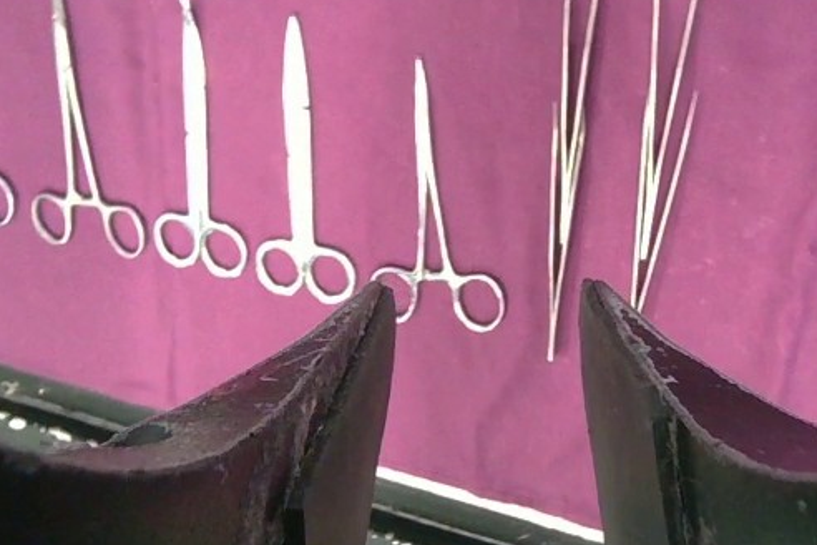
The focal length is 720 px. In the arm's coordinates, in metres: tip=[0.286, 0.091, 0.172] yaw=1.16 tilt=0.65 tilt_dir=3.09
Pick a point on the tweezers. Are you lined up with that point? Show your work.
Tweezers: pixel (573, 123)
Where the gripper would land, going straight down: (589, 146)
Error right in the image ≈ -0.006 m
Error up in the image ≈ 0.009 m
Image right, in the arm's axes = (cos(yaw), sin(yaw)) = (cos(1.16), sin(1.16)) = (0.399, 0.917)
Image up, in the arm's axes = (-sin(yaw), cos(yaw)) = (-0.917, 0.399)
Move = error right × image right + error up × image up = -0.006 × (0.399, 0.917) + 0.009 × (-0.917, 0.399) = (-0.011, -0.002) m
Target = tip + move = (0.286, 0.091) + (-0.011, -0.002) = (0.275, 0.089) m
Distance to move = √((-0.011)² + (-0.002)²) = 0.011 m
Lined up (within 0.02 m)? 0.011 < 0.02, so yes
